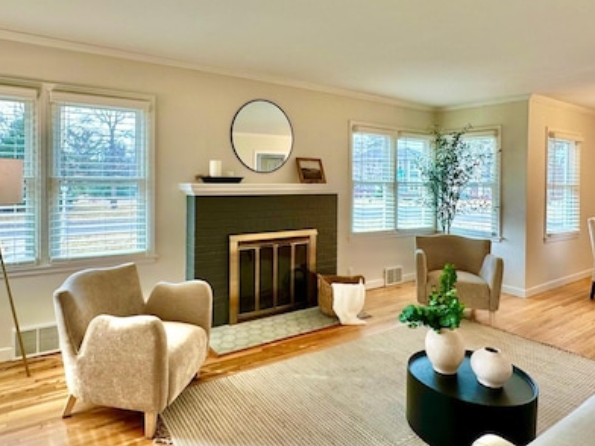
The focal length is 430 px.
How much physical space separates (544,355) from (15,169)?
4.04 meters

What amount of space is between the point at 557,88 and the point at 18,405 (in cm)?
580

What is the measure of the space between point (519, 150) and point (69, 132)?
15.9ft

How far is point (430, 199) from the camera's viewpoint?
19.9ft

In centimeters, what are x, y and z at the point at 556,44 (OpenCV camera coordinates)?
(198, -138, 343)

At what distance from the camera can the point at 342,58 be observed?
12.6 ft

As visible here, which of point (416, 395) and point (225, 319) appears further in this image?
point (225, 319)

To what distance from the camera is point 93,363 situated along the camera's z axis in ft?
7.47

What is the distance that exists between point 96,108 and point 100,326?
6.61 ft

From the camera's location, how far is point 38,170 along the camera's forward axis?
3.19 meters

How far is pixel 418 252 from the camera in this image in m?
4.50

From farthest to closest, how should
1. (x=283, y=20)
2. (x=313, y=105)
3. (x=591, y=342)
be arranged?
(x=313, y=105) → (x=591, y=342) → (x=283, y=20)

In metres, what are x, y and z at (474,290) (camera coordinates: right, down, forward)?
(1.68, 0.64, 4.25)

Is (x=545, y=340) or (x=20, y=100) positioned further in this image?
(x=545, y=340)

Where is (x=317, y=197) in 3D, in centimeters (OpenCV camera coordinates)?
(21, -28, 474)

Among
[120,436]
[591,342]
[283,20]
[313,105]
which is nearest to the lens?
[120,436]

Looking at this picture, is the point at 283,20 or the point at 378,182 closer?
the point at 283,20

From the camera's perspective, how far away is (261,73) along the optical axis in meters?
4.33

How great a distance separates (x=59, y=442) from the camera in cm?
221

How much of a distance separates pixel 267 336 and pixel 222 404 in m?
1.20

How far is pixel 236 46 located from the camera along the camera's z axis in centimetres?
345

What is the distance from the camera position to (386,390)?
113 inches

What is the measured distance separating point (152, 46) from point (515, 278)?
4.78 m
